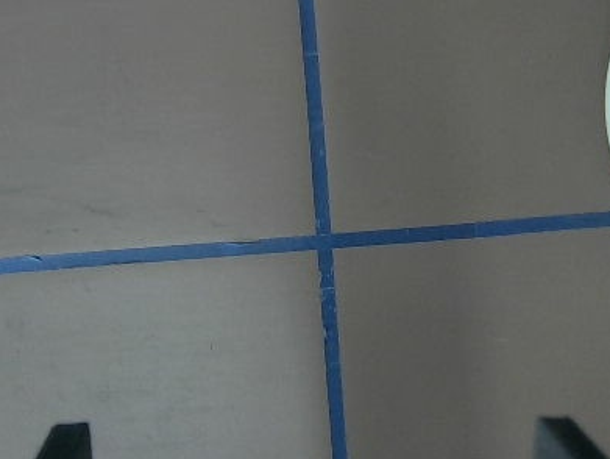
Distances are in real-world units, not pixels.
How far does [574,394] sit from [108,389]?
0.30 metres

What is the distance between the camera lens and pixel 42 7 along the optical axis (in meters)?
0.45

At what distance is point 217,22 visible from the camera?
1.483 feet

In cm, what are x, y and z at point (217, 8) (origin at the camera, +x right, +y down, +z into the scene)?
(-5.6, -14.1, 45.1)

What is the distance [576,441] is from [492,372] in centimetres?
36.1

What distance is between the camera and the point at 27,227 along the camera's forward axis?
1.525ft

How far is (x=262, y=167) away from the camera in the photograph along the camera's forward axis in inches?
18.32

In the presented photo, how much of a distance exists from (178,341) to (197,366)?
0.02 metres

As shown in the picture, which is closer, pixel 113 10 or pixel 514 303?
pixel 113 10

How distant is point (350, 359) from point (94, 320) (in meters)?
0.17

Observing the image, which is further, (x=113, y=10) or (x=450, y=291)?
(x=450, y=291)

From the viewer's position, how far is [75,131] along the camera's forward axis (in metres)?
0.46

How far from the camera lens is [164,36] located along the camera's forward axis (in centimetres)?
45.2

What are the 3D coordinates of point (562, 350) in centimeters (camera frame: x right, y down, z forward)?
(16.6, 7.8, 48.8)

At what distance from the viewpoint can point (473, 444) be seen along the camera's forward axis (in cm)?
49.4

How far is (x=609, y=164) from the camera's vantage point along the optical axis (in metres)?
0.47

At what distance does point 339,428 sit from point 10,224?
255 mm

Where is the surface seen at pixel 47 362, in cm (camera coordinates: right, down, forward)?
(-17.1, 8.9, 47.7)

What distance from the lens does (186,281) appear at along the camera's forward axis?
473mm

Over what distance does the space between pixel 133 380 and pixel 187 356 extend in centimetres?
4.0
